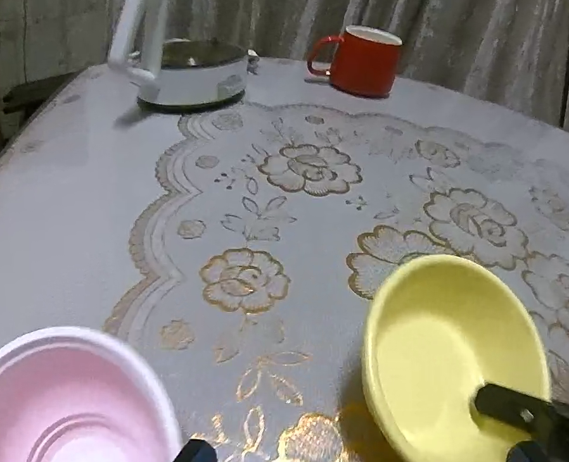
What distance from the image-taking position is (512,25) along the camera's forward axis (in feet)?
4.354

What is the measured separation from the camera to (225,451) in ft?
0.540

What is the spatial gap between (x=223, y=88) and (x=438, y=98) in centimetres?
35.5

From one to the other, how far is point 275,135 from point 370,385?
0.302m

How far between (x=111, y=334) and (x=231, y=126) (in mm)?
257

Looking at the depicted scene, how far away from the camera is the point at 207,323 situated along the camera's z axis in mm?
220

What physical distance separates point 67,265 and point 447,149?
0.410 metres

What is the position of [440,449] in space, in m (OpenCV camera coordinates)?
(0.078, 0.109, 0.162)

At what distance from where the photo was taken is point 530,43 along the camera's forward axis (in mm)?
1292

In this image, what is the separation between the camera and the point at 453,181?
0.380 m

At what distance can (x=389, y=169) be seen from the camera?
374 mm

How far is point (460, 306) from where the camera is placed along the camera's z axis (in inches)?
8.03

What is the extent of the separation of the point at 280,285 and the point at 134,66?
0.286 m

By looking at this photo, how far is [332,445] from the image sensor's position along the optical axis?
0.171 m

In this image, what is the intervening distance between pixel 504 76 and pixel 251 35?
41.98 inches

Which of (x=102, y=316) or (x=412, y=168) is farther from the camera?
(x=412, y=168)

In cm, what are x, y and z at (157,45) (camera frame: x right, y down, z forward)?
(-13.7, -19.9, 35.9)

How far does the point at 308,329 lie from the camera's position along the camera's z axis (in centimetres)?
22.3

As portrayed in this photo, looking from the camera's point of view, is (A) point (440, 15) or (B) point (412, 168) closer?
(B) point (412, 168)

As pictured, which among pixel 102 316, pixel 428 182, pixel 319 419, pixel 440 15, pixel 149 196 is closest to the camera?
pixel 319 419

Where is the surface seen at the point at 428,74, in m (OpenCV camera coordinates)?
(0.605, -0.751, 1.607)

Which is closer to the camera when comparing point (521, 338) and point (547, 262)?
point (521, 338)

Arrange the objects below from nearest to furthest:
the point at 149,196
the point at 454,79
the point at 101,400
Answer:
the point at 101,400 → the point at 149,196 → the point at 454,79
